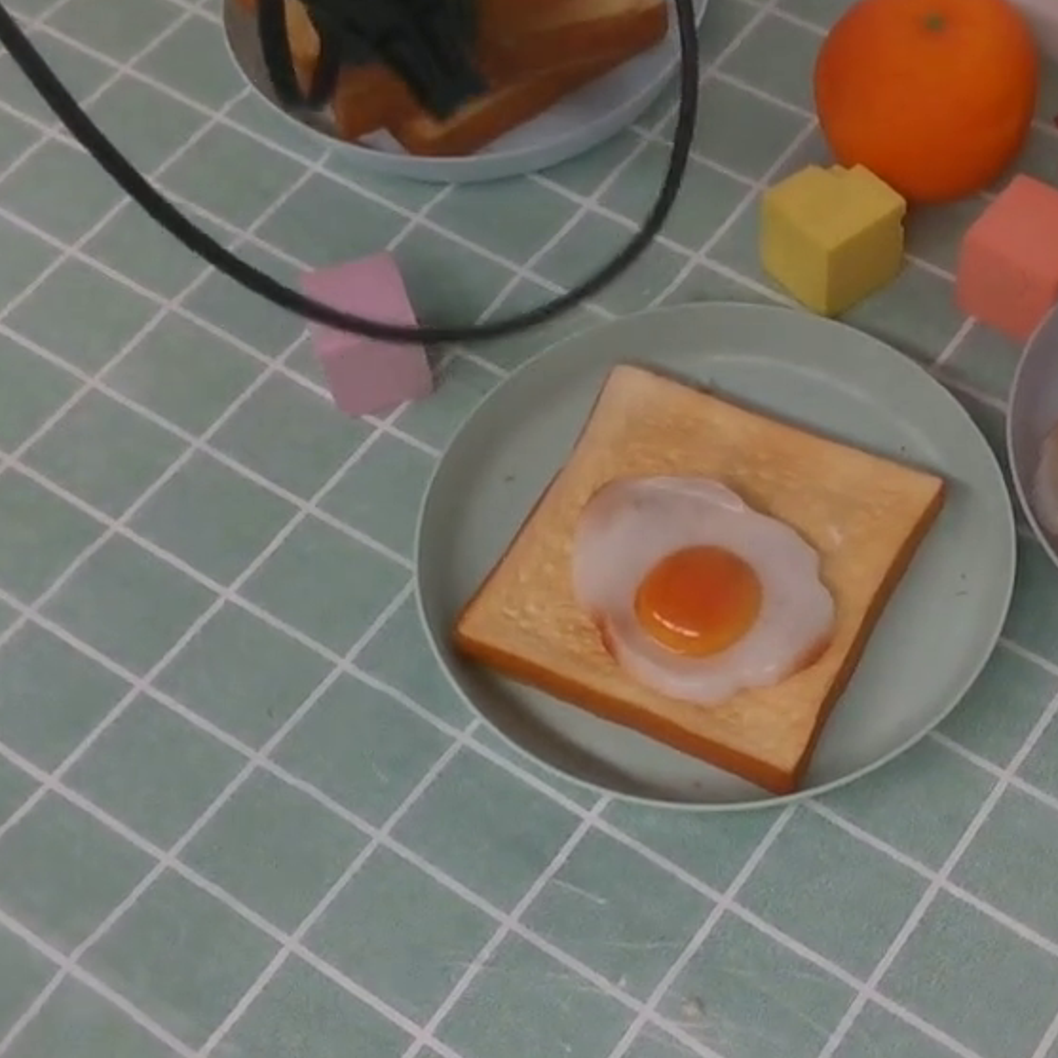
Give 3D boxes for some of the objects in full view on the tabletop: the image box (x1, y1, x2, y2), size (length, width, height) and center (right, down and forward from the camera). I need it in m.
green plate: [416, 302, 1018, 809], [0.184, 0.176, 0.015], [0.059, 0.005, 0.544] m
yellow cube: [760, 165, 906, 317], [0.040, 0.038, 0.036], [0.103, -0.097, 0.594] m

